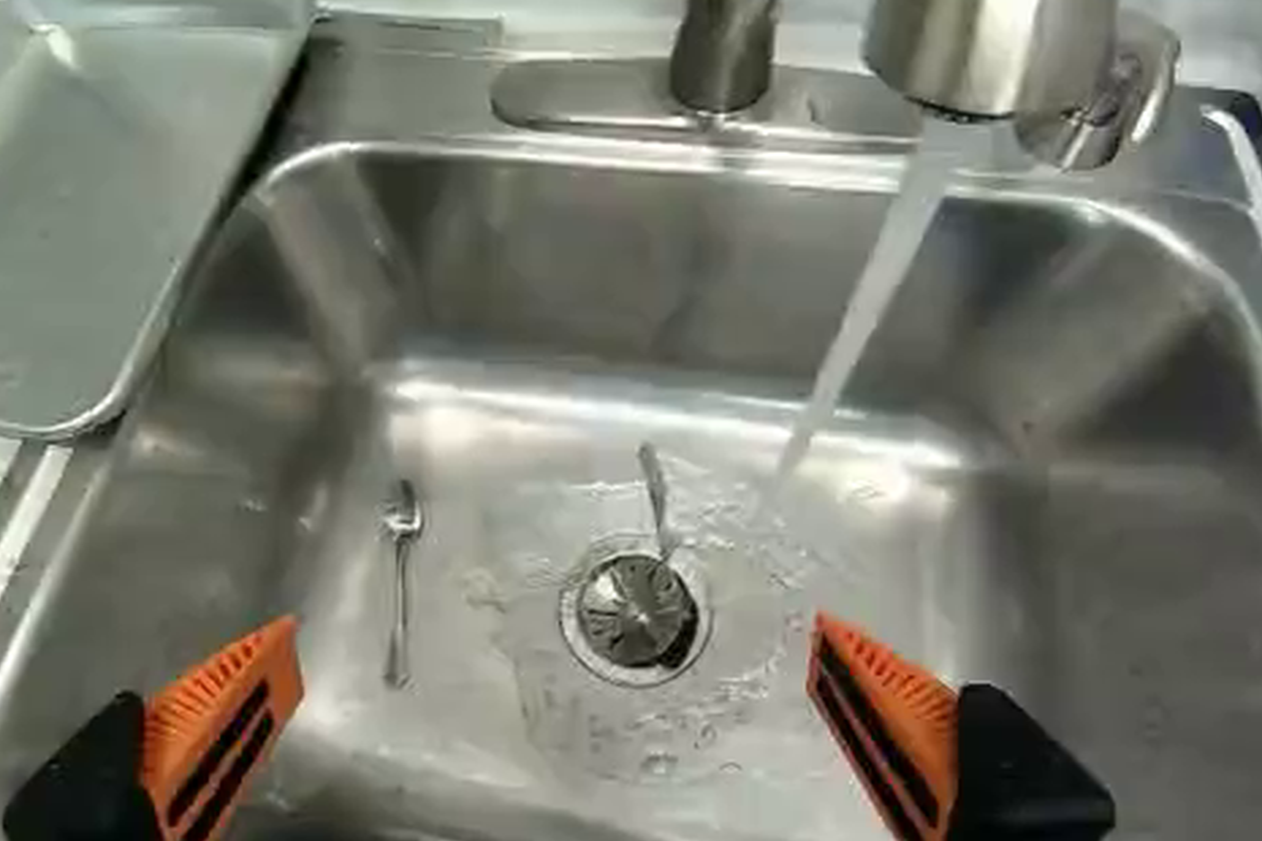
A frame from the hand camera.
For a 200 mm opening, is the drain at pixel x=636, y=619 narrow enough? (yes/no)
Yes
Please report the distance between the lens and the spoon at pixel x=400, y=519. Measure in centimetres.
50.4 cm
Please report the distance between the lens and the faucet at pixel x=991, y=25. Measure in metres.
0.134 m
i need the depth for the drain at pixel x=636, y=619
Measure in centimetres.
48.7 cm
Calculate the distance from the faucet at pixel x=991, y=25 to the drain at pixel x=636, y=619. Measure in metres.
0.405 m
